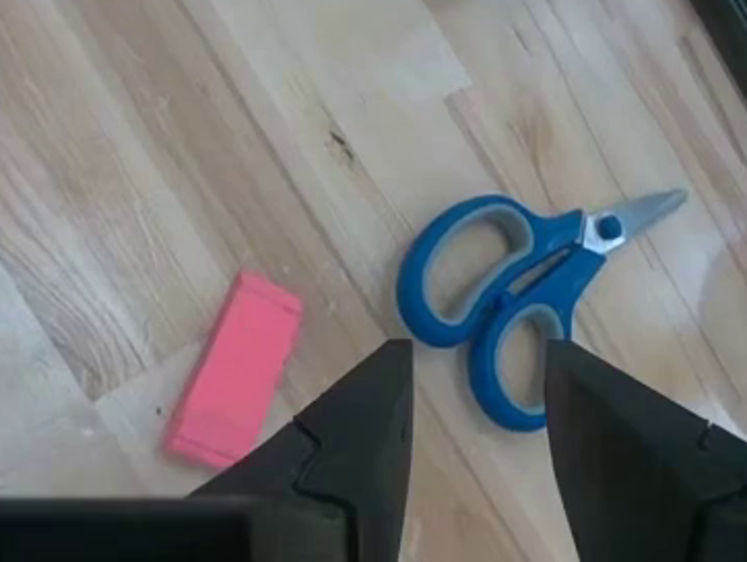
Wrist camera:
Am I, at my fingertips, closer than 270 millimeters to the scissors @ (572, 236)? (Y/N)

Y

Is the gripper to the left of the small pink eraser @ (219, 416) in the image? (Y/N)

N

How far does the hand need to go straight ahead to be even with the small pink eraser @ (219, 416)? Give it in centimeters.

3.9

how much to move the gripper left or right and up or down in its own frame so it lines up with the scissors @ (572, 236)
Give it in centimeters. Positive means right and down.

[4.8, 3.0]

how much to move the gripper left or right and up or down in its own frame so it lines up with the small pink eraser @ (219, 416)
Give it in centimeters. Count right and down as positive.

[-5.7, 3.8]

